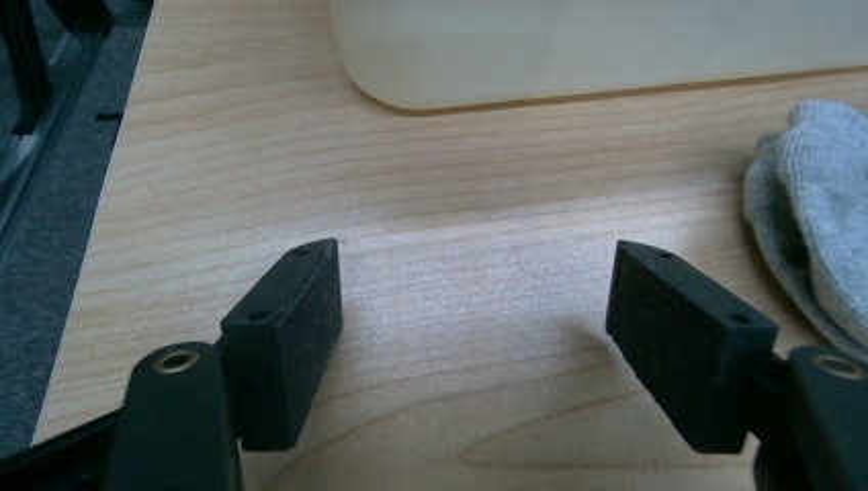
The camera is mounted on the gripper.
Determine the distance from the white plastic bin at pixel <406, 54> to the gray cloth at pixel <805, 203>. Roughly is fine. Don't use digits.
Ten centimetres.
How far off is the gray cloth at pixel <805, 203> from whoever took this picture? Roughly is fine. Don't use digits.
Ten centimetres.
